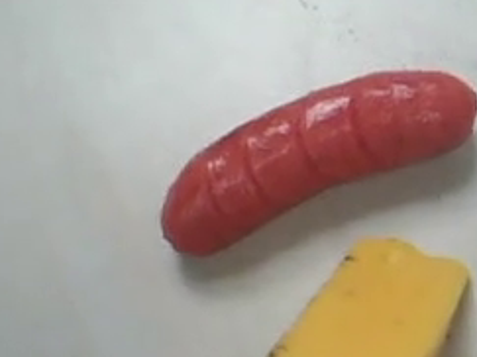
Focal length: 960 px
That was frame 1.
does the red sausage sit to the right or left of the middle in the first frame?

right

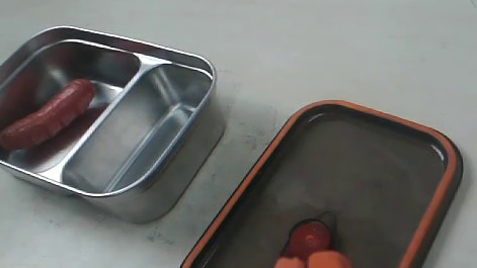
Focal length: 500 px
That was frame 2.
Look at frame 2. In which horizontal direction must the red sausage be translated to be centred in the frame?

right

